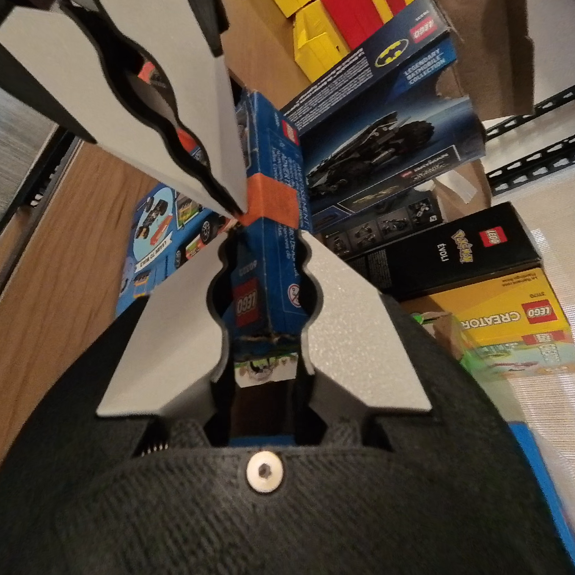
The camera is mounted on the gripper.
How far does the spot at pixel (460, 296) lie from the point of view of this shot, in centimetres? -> Close to 34.6 cm.
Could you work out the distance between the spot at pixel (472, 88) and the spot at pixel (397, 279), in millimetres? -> About 211 mm apart.
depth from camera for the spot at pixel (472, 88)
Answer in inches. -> Approximately 11.7 in.
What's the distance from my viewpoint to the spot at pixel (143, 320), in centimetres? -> Somewhere near 8.4 cm.
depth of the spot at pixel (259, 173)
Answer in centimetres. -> It's roughly 14.8 cm from the lens.
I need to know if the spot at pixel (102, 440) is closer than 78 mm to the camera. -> yes
